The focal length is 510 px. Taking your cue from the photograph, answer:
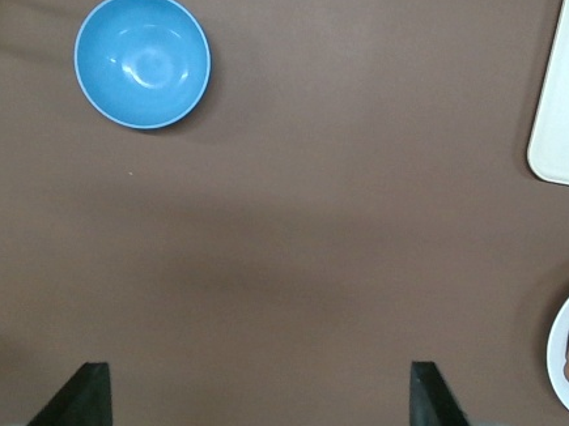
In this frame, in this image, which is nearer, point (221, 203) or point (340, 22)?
point (340, 22)

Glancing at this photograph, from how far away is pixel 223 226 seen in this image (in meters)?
0.59

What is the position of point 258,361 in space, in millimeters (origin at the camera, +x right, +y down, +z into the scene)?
(-31, 177, 621)

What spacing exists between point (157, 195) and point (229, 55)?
176 millimetres

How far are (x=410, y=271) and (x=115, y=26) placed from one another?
0.42 m

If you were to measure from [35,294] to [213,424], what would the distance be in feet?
0.86

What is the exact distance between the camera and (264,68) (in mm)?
549

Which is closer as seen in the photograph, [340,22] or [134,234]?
[340,22]

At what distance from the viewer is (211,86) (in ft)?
1.81

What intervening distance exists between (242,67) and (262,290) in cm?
25.7

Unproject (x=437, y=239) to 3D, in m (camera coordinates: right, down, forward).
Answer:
(0.180, 0.031, 0.595)

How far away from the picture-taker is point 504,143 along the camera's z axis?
1.878 feet

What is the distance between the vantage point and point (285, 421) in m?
0.64

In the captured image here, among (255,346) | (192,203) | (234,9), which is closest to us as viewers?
(234,9)

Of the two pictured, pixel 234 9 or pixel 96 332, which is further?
pixel 96 332

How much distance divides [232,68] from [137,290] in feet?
0.91

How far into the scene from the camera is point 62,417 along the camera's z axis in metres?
0.12

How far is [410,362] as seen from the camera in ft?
2.05

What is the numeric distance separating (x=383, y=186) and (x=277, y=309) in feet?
0.63

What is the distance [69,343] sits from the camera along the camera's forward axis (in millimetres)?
611

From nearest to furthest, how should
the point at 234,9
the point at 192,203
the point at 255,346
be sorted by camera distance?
the point at 234,9, the point at 192,203, the point at 255,346

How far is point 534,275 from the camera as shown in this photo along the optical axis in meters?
0.61

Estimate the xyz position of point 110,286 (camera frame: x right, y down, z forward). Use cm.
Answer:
(-20.2, 8.5, 59.8)
